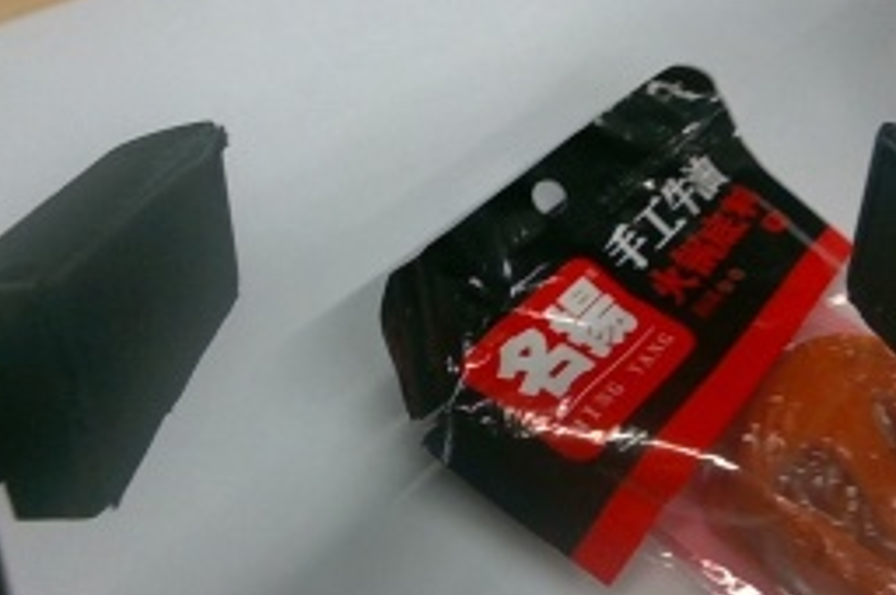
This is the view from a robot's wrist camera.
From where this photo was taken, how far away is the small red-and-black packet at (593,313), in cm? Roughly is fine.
about 16 cm
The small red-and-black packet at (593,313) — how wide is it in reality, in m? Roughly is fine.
about 0.07 m
